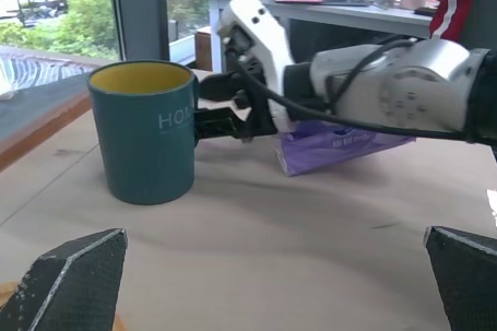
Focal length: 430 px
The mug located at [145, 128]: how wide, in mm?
72

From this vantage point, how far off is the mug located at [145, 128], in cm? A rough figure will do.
30

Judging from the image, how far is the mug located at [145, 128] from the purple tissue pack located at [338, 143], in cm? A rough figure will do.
17

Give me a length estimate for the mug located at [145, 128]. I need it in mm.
119

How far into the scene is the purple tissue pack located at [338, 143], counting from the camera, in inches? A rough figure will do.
15

